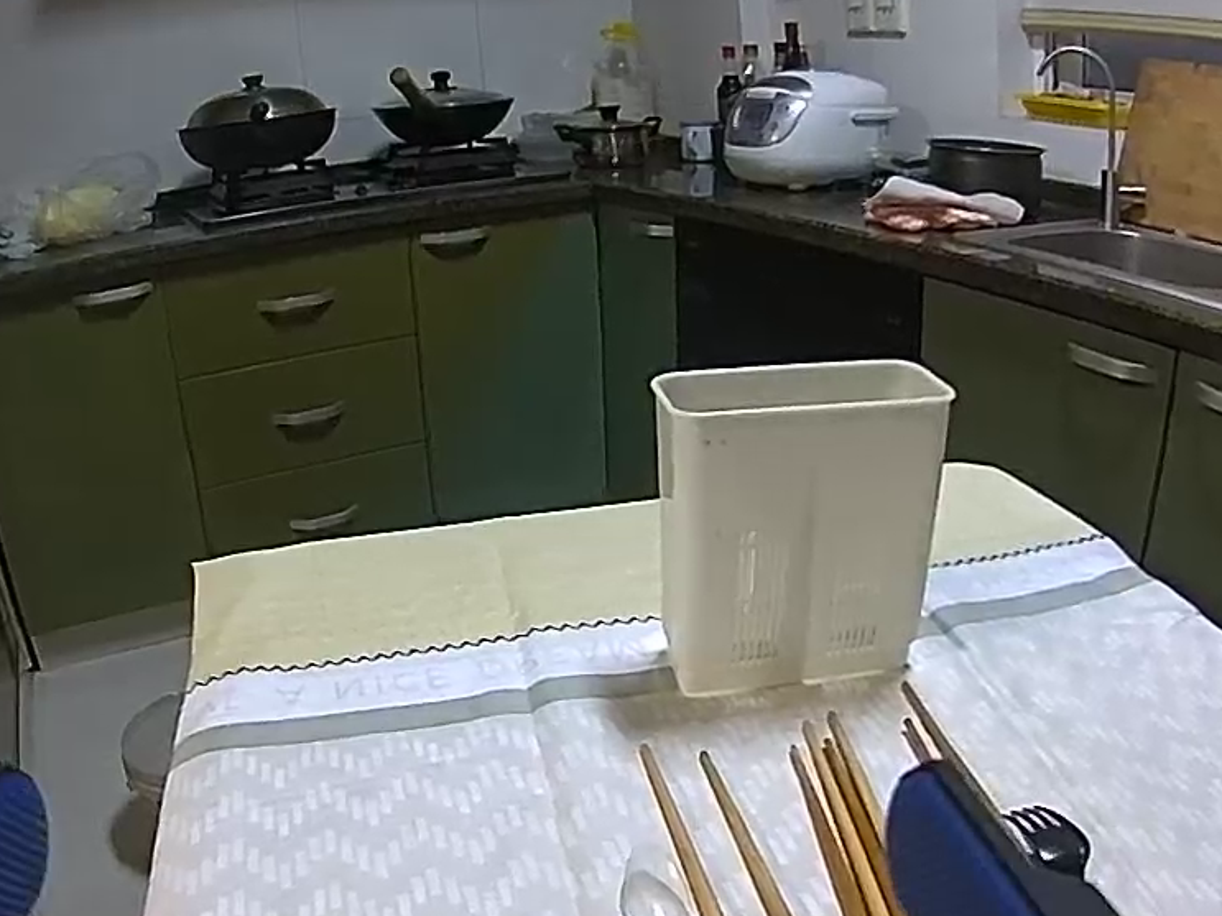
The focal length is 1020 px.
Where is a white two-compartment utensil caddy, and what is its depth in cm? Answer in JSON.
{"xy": [798, 476], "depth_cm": 45.8}
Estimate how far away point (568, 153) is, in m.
2.276
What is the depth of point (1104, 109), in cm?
138.7
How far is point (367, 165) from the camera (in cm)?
220.9
